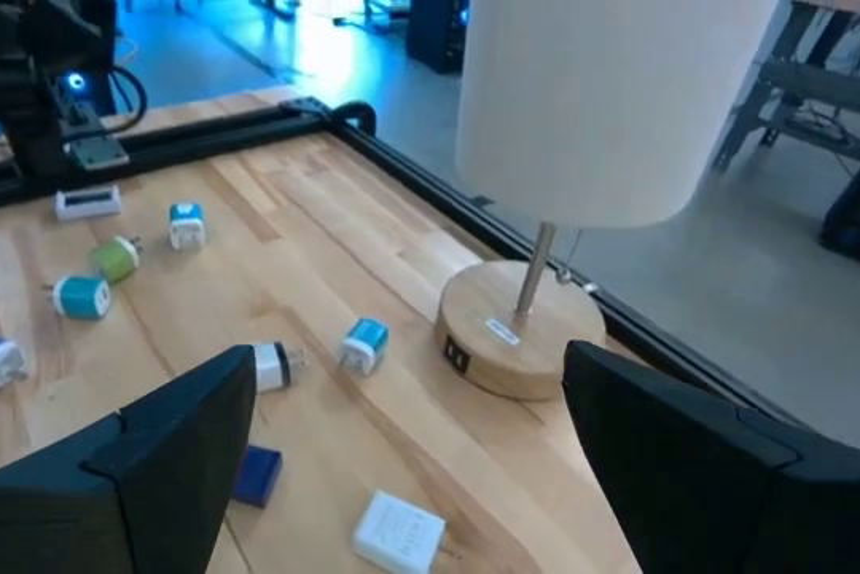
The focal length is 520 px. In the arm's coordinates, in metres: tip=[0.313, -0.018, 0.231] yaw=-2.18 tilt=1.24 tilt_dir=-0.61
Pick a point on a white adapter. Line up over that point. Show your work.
White adapter: at (398, 533)
Spot straight below the gripper: below the image
Gap right in the image ≈ 0.007 m
Gap up in the image ≈ 0.071 m
Image right, in the arm's axes = (cos(yaw), sin(yaw)) = (cos(-2.18), sin(-2.18)) = (-0.572, -0.820)
Image up, in the arm's axes = (-sin(yaw), cos(yaw)) = (0.820, -0.572)
Move = gap right × image right + gap up × image up = 0.007 × (-0.572, -0.820) + 0.071 × (0.820, -0.572) = (0.054, -0.046) m
Goal = tip + move = (0.313, -0.018) + (0.054, -0.046) = (0.367, -0.064) m
Length of the move = √(0.054² + (-0.046)²) = 0.071 m
Already lined up (within 0.02 m)? 0.071 ≥ 0.02, so no
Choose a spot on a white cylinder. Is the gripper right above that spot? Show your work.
White cylinder: at (604, 78)
Spot straight below the gripper: below the image
Gap right in the image ≈ 0.100 m
Gap up in the image ≈ 0.183 m
Image right, in the arm's axes = (cos(yaw), sin(yaw)) = (cos(-2.18), sin(-2.18)) = (-0.572, -0.820)
Image up, in the arm's axes = (-sin(yaw), cos(yaw)) = (0.820, -0.572)
Move = gap right × image right + gap up × image up = 0.100 × (-0.572, -0.820) + 0.183 × (0.820, -0.572) = (0.093, -0.187) m
Goal = tip + move = (0.313, -0.018) + (0.093, -0.187) = (0.406, -0.205) m
Length of the move = √(0.093² + (-0.187)²) = 0.209 m
Lined up (within 0.02 m)? 0.209 ≥ 0.02, so no
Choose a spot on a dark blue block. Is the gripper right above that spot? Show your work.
Dark blue block: at (260, 463)
Spot straight below the gripper: below the image
Gap right in the image ≈ -0.082 m
Gap up in the image ≈ 0.116 m
Image right, in the arm's axes = (cos(yaw), sin(yaw)) = (cos(-2.18), sin(-2.18)) = (-0.572, -0.820)
Image up, in the arm's axes = (-sin(yaw), cos(yaw)) = (0.820, -0.572)
Move = gap right × image right + gap up × image up = -0.082 × (-0.572, -0.820) + 0.116 × (0.820, -0.572) = (0.142, 0.001) m
Goal = tip + move = (0.313, -0.018) + (0.142, 0.001) = (0.455, -0.017) m
Length of the move = √(0.142² + 0.001²) = 0.142 m
Lined up (within 0.02 m)? 0.142 ≥ 0.02, so no
